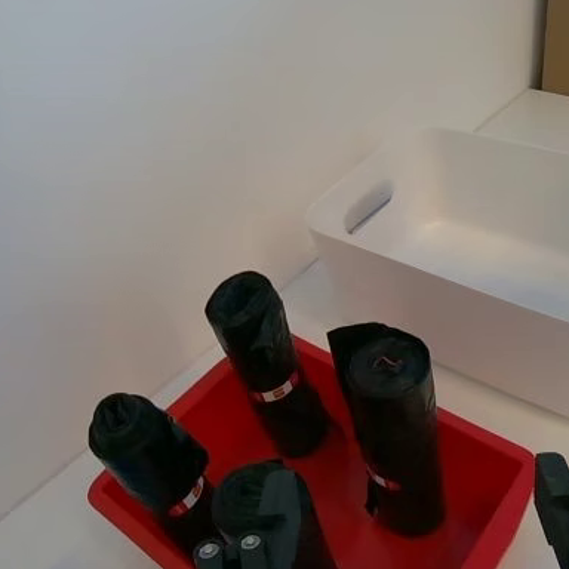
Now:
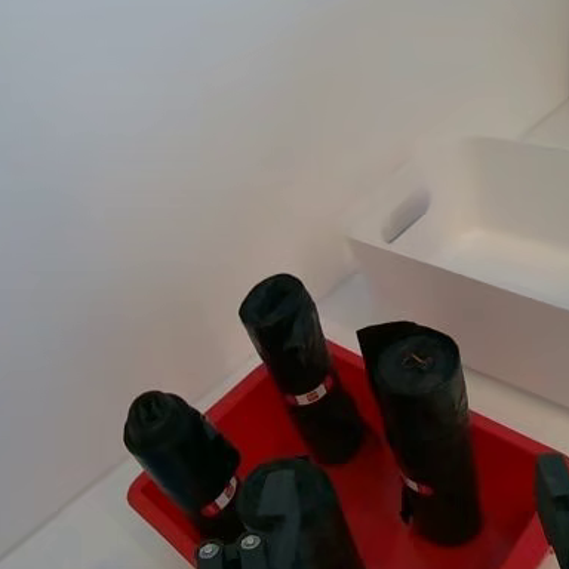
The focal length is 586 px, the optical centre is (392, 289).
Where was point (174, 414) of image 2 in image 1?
[141, 417]
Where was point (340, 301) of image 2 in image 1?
[301, 289]
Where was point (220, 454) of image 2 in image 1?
[188, 454]
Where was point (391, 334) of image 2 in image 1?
[362, 335]
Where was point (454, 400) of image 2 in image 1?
[424, 402]
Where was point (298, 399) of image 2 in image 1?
[264, 396]
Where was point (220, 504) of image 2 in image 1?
[187, 504]
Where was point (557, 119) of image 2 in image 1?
[515, 108]
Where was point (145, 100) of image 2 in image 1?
[103, 87]
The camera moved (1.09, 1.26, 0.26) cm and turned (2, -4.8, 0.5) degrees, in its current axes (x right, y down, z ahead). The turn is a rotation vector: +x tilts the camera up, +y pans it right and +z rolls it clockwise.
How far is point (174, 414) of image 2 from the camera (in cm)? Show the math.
In image 1: (141, 417)
Lens distortion: small
Without the rotation = (141, 417) rotated by (-2, 4.8, -0.5) degrees = (197, 436)
Disparity in x = 197 - 174 = 23 px
Pixels from centre = 197 - 392 = -195 px
Depth = (focal length * move right - pixels from centre * move ahead) / disparity = (586 * 1.09 - (-195) * 0.26) / 23 = (638.74 - (-50.7)) / 23 = 689.44 / 23 = 30.0 cm
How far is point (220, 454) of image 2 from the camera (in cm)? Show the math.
In image 1: (188, 454)
Lens distortion: small
Without the rotation = (188, 454) rotated by (-2, 4.8, -0.5) degrees = (241, 473)
Disparity in x = 241 - 220 = 21 px
Pixels from centre = 241 - 392 = -151 px
Depth = (focal length * move right - pixels from centre * move ahead) / disparity = (586 * 1.09 - (-151) * 0.26) / 21 = (638.74 - (-39.26)) / 21 = 678 / 21 = 32.3 cm
